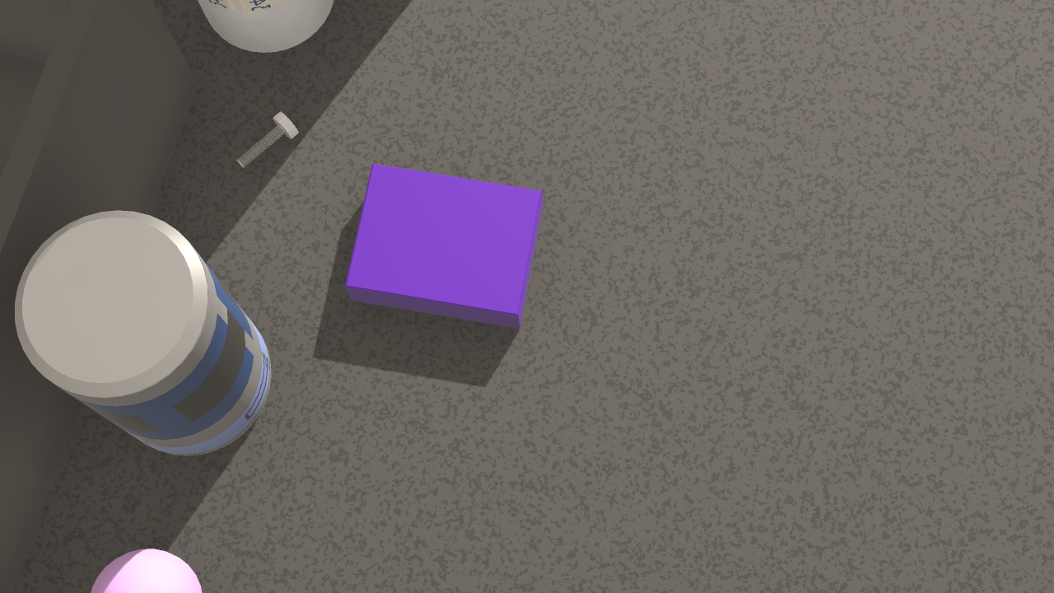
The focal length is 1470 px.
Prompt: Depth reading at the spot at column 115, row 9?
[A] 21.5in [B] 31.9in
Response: A

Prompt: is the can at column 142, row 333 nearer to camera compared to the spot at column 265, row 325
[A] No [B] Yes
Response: B

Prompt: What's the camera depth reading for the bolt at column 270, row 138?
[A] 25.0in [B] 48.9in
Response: A

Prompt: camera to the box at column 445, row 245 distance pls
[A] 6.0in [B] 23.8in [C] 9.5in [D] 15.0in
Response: B

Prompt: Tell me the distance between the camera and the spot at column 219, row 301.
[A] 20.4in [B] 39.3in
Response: A

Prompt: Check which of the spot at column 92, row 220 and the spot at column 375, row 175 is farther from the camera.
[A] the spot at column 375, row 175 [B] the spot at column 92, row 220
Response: A

